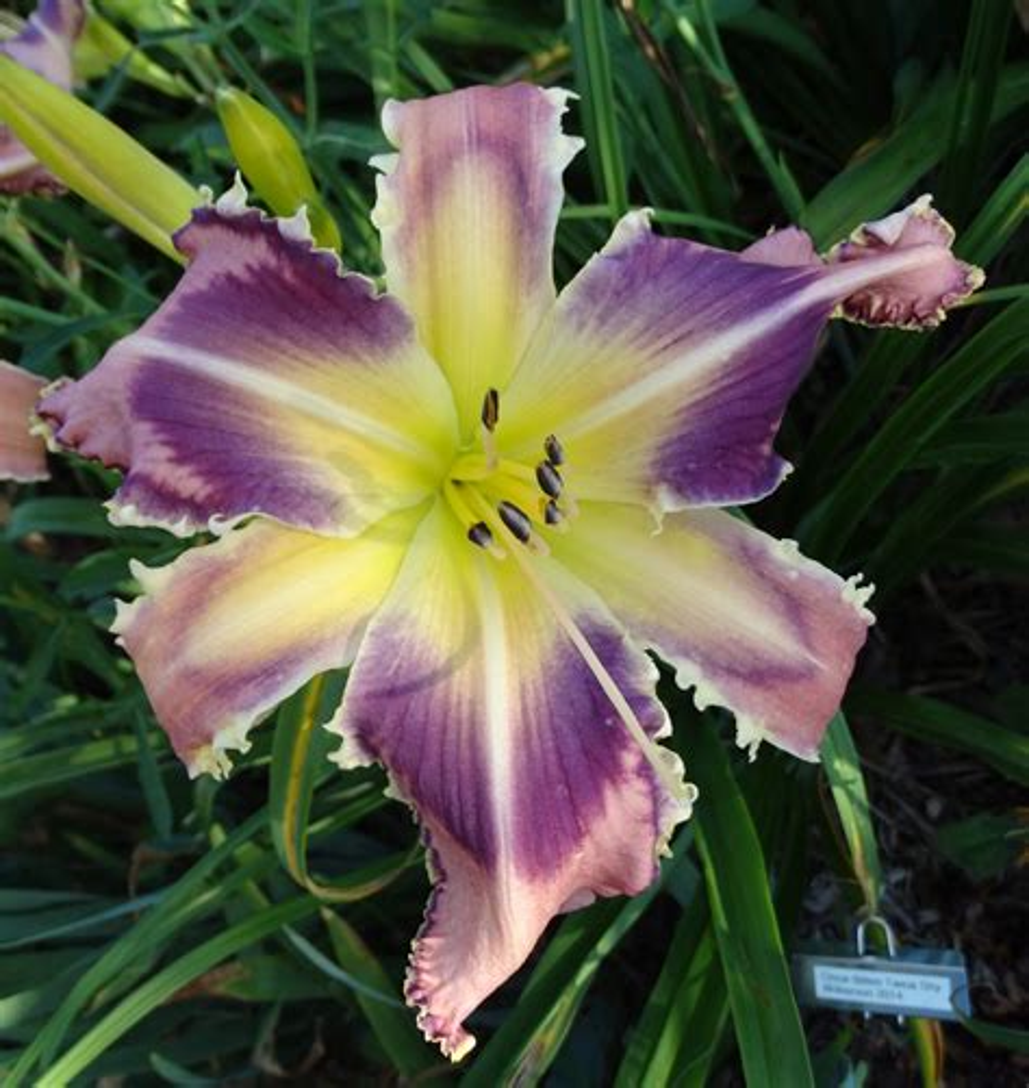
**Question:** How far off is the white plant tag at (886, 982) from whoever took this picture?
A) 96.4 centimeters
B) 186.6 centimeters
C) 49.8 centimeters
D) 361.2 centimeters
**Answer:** A)

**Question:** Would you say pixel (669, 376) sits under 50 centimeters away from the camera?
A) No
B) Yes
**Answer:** A)

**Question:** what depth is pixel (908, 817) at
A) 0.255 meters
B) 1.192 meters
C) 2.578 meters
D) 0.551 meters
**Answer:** B)

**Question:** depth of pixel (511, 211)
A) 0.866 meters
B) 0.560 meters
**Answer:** A)

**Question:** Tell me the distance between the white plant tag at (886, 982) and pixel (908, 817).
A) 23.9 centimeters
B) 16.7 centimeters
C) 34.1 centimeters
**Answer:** A)

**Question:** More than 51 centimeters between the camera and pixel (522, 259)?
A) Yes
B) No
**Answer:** A)

